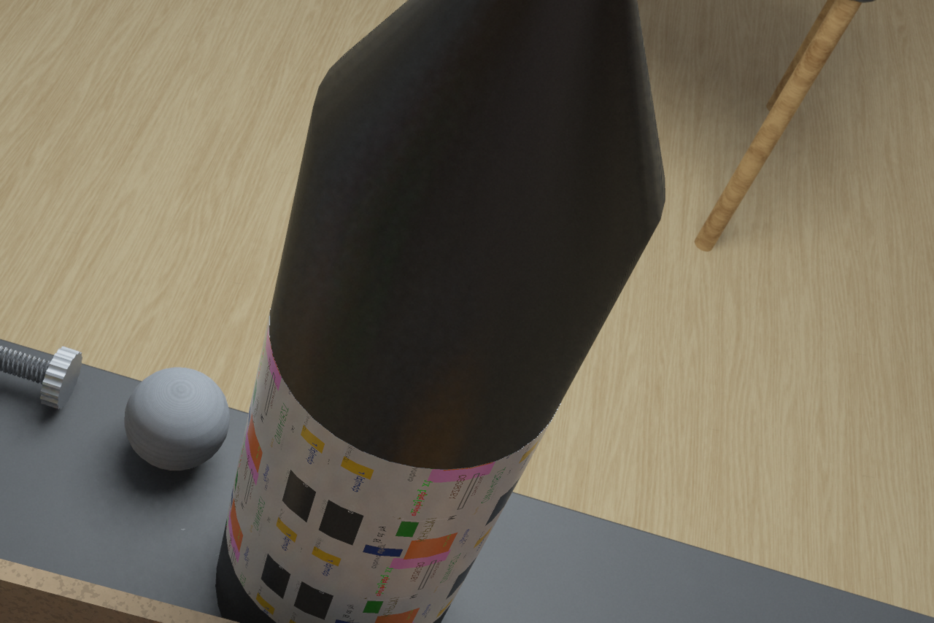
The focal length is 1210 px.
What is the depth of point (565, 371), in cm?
30.9
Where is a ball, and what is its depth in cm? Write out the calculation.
Pixel: (176, 419)
Edges: (125, 418), (229, 418)
Apparent size = 229 − 125 = 104 px
Physical size ≈ 3.9 cm
Distance from the camera = focal length × physical size ÷ apparent size = 1210 × 3.9 ÷ 104 = 45.4 cm
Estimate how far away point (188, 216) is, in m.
1.501
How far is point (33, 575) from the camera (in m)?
0.359
